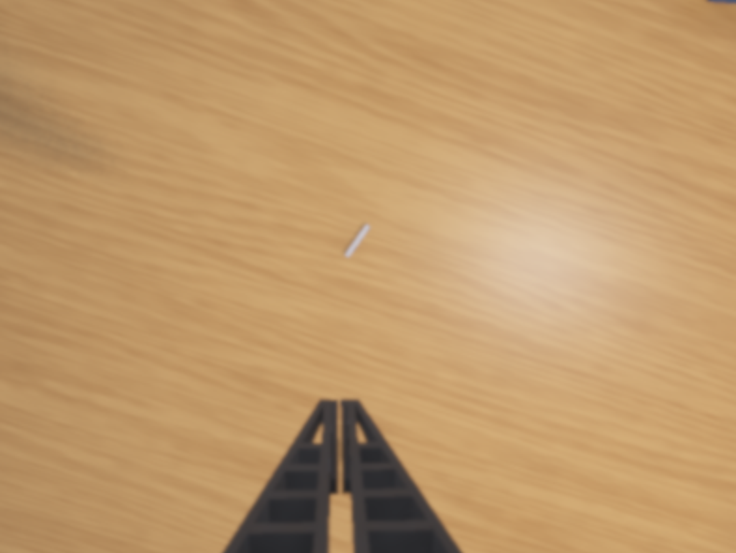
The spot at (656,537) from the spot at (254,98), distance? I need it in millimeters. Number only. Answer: 610
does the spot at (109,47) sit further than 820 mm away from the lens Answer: No.
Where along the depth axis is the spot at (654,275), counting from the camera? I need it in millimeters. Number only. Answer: 440
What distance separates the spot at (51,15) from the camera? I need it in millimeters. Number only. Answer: 368
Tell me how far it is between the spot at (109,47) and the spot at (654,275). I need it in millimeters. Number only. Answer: 534
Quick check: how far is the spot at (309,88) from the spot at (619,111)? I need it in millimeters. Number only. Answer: 270
